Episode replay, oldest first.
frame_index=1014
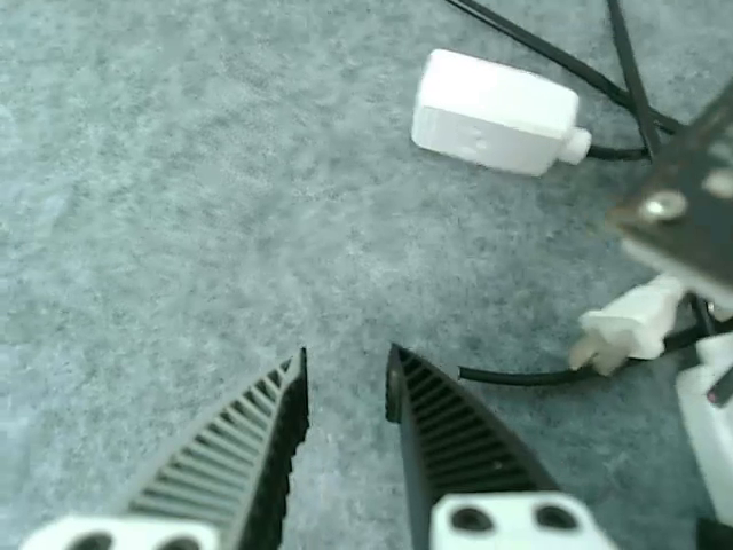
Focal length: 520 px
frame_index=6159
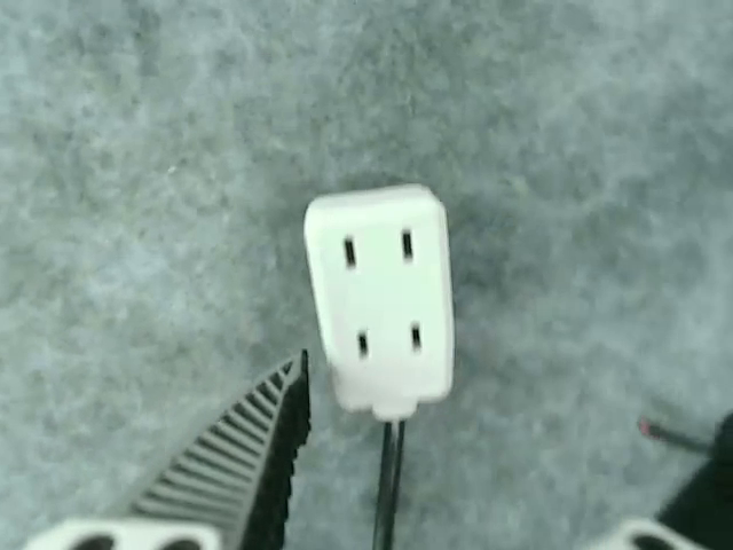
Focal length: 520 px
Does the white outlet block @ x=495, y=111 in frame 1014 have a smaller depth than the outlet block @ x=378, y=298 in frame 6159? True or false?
false
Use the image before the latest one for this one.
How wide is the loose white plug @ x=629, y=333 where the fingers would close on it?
0.018 meters
